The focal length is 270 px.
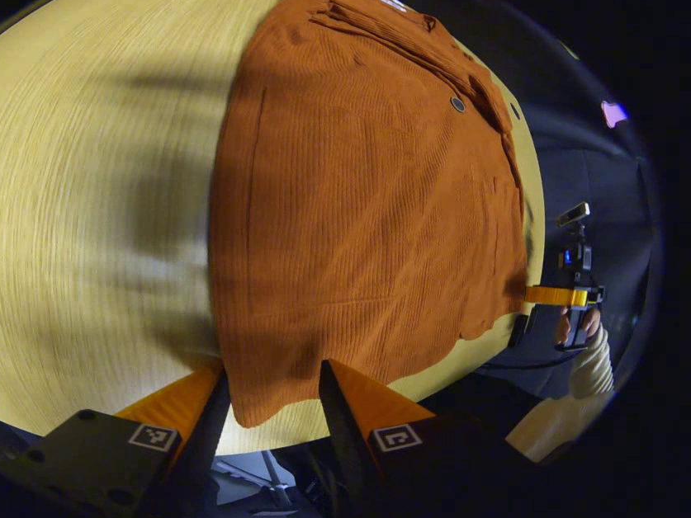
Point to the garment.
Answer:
[366,221]

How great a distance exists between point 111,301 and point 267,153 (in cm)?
12.1

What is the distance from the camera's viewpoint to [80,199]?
0.073m

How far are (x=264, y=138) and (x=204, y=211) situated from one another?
55 millimetres

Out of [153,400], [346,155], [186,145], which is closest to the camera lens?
[153,400]

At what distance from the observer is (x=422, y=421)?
0.077 meters

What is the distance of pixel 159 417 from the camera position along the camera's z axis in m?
0.063

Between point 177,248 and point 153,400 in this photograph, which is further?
point 177,248

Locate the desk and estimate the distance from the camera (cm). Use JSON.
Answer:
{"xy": [68, 206], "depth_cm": 7.0}

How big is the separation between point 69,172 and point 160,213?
5.8 cm

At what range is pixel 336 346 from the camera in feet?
0.549

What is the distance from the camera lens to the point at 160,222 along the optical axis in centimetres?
10.1

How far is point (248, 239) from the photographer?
0.414 ft

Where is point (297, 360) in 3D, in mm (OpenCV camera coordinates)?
(-27, 72, 153)

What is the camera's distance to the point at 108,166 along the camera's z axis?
0.079m

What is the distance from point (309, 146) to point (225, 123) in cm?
4.9

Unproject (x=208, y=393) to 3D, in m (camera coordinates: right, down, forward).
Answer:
(-0.057, 0.070, 0.092)

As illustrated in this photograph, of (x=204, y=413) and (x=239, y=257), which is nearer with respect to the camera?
(x=204, y=413)

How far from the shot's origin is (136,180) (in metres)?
0.090
